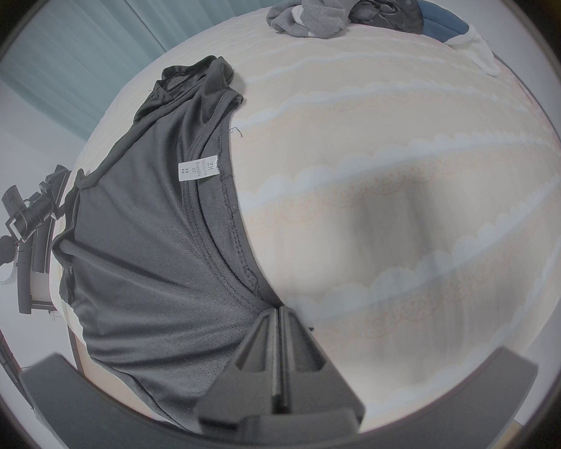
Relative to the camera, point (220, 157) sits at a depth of 12cm.
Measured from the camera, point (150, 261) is 11cm away.
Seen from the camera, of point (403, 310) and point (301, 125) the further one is point (301, 125).
